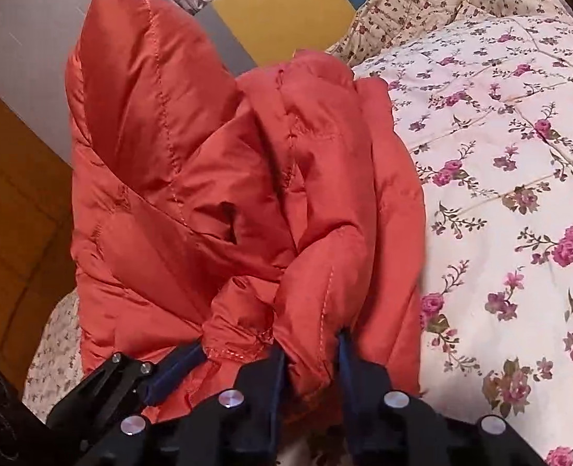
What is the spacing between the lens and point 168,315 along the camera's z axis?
16.3 cm

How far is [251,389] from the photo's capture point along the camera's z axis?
0.083m

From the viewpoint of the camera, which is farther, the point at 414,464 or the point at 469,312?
the point at 469,312

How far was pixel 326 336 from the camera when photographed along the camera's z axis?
107 millimetres

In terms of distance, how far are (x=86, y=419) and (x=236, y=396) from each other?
123mm

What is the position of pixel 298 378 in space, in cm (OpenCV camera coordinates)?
(0.4, 4.9, 10.1)

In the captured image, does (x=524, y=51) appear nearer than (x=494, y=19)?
Yes

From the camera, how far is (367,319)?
5.51 inches

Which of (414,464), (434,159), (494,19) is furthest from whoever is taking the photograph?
(494,19)

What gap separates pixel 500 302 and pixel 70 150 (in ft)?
6.819

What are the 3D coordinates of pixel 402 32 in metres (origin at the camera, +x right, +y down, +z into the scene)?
(0.351, -0.651, 0.828)

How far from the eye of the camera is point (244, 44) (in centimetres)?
94.4

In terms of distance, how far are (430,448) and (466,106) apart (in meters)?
0.310

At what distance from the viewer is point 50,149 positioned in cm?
151.7

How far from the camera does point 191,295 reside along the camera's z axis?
158 millimetres

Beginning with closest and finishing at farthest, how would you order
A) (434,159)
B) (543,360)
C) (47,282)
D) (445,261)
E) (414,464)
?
(414,464) < (543,360) < (445,261) < (434,159) < (47,282)

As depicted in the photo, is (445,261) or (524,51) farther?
(524,51)

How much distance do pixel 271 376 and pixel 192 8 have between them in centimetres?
133.5

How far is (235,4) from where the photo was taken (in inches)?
34.79

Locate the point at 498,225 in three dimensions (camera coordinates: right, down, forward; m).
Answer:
(0.134, -0.008, 0.172)

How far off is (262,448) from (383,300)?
9.8 centimetres

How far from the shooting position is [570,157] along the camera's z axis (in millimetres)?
158

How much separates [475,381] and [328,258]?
9.8cm
